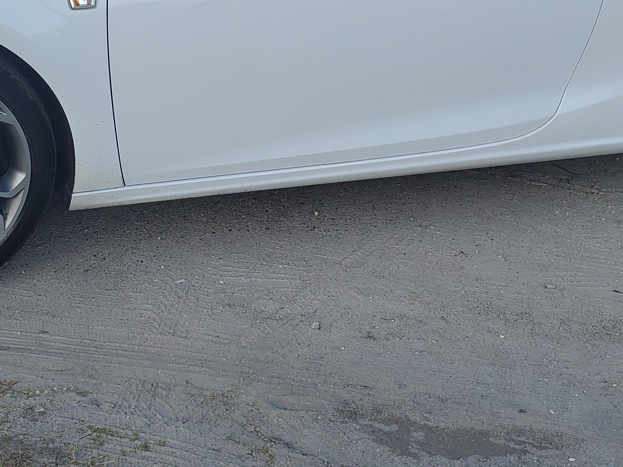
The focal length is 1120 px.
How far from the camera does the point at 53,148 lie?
3.14 metres

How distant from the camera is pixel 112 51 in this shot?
3.04 metres

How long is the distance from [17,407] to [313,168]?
117cm

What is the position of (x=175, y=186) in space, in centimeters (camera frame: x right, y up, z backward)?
(-41, 14, -333)

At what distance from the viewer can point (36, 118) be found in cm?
305

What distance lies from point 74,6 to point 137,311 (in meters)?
0.90

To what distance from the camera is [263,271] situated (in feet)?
11.6

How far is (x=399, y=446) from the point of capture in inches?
110

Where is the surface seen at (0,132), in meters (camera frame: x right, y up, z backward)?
(-0.88, 0.29, -3.13)

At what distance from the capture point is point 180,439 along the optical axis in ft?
8.98

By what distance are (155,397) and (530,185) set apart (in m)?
1.95

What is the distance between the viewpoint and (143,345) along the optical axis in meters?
3.12

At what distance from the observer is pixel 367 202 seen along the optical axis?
4.05 metres

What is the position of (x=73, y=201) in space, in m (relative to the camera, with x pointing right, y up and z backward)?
(-0.70, 0.09, -3.27)

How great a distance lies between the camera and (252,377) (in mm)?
3010

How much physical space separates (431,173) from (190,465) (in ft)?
5.84
